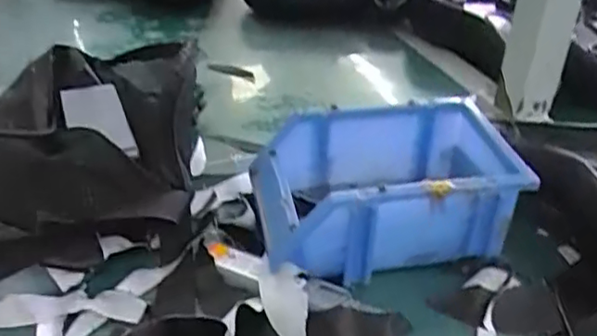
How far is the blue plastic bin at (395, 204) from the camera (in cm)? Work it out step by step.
Edge pixels: (258, 210), (538, 177)
True span ≈ 20.8 cm
Span in pixels = √((538 − 258)² + (210 − 177)²) = 282 px
Focal length ≈ 620 px
Distance = focal length × true span ÷ span in pixels = 620 × 20.8 ÷ 282 = 45.7 cm
